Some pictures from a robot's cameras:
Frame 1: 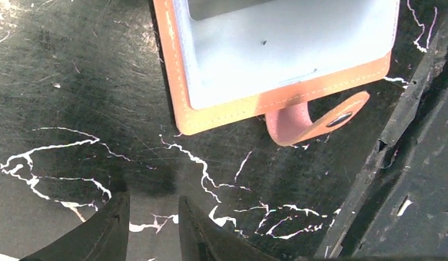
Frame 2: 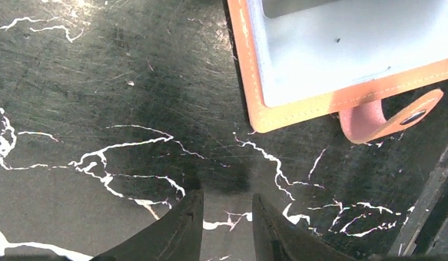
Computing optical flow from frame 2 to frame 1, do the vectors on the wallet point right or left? left
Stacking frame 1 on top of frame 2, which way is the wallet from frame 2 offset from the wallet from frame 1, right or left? right
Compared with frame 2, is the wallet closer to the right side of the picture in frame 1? no
